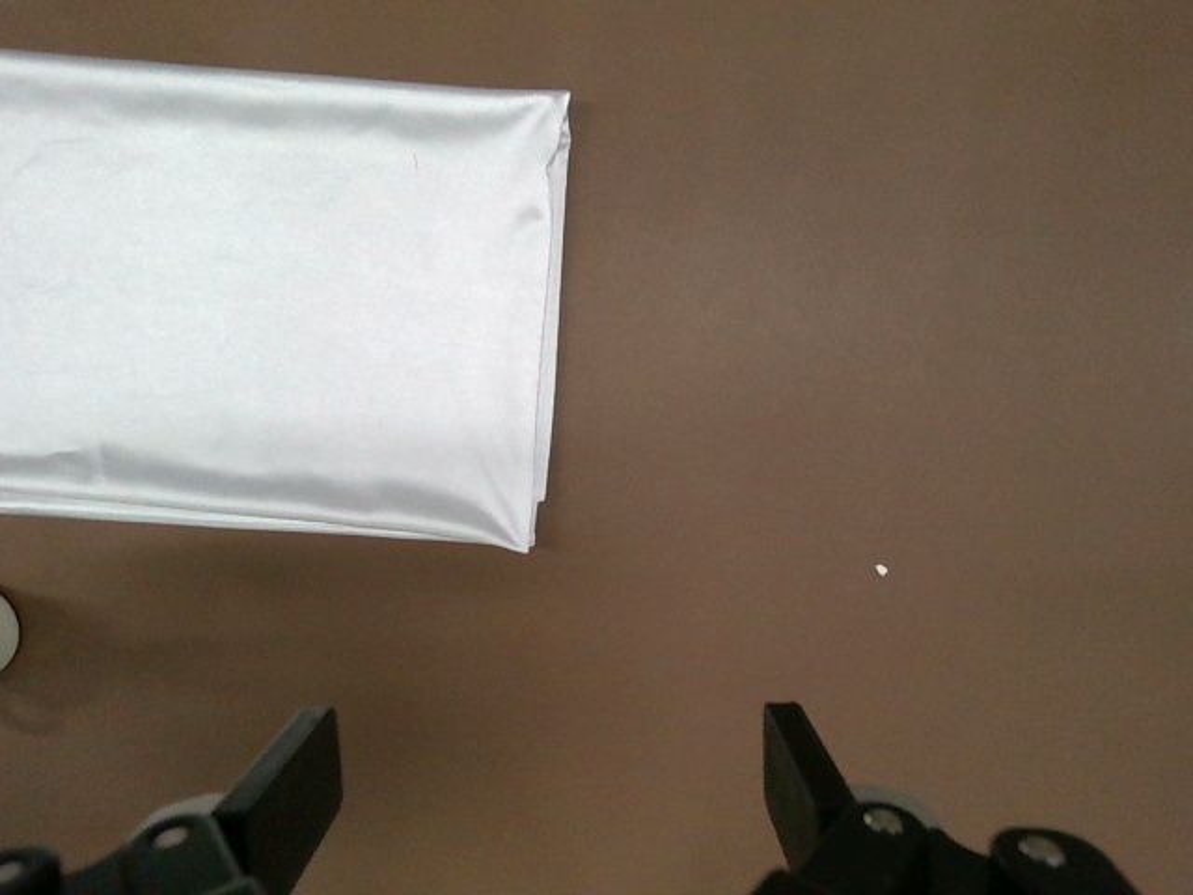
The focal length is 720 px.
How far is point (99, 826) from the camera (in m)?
0.62
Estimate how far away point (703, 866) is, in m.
0.62
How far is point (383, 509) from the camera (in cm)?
57.3
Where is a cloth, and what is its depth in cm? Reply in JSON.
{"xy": [280, 284], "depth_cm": 56.0}
